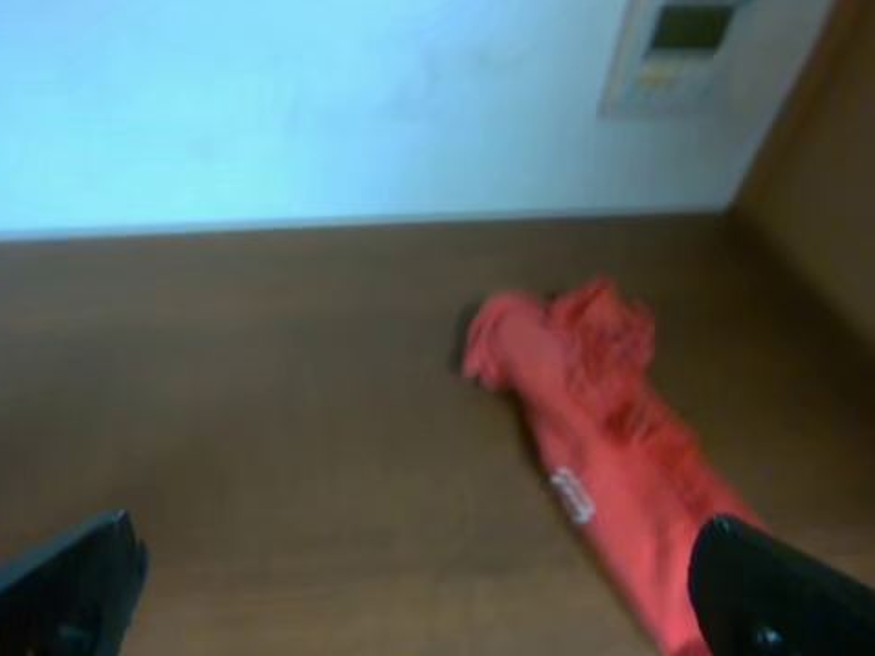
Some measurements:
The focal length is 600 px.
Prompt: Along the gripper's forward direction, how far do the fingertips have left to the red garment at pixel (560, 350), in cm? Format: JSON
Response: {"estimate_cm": 38.7}

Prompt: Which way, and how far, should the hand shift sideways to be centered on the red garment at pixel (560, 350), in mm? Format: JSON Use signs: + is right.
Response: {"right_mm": 122}

